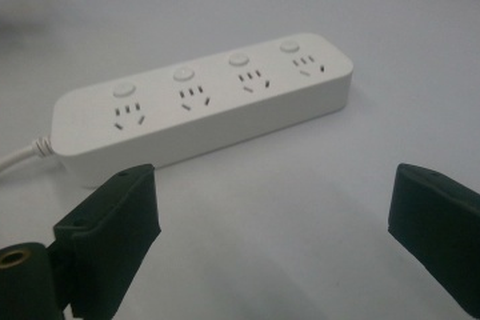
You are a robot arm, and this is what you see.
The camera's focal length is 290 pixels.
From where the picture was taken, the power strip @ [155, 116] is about 179 mm away.
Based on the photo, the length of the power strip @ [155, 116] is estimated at 203 mm.
